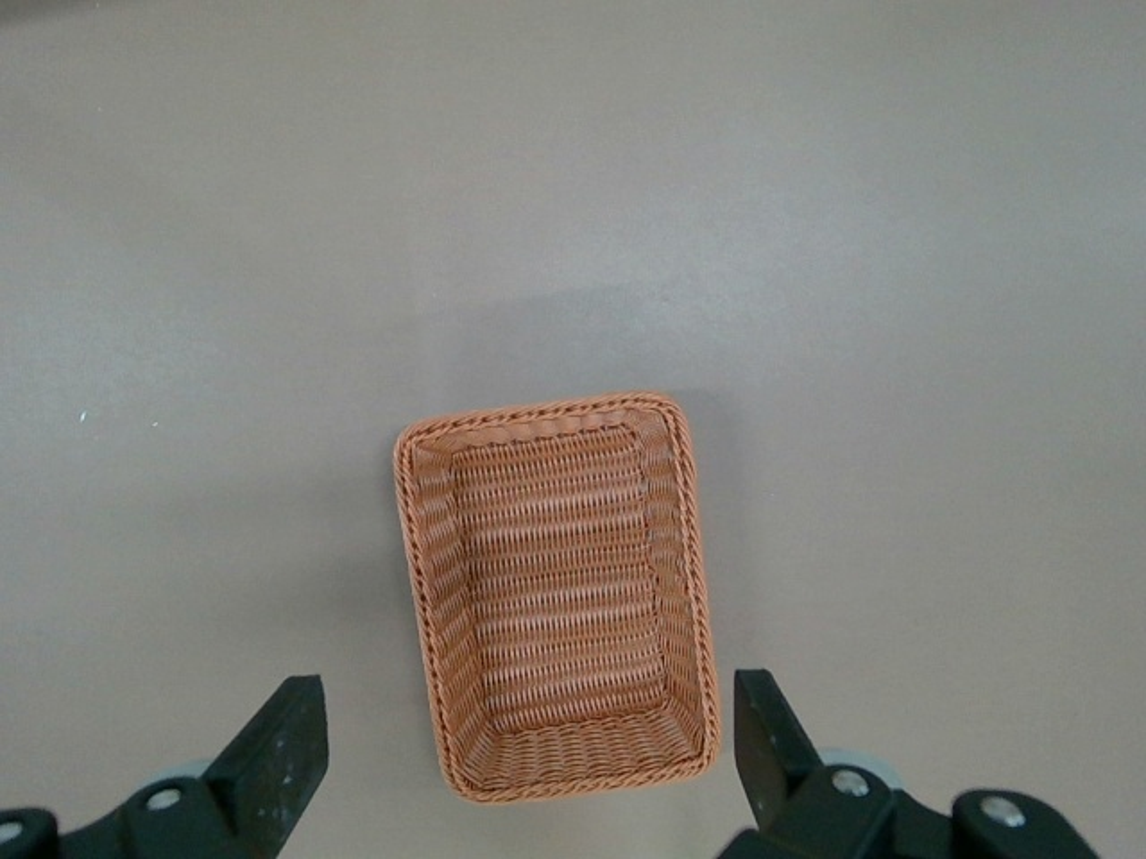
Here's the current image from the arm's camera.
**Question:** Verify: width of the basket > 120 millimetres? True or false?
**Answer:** True

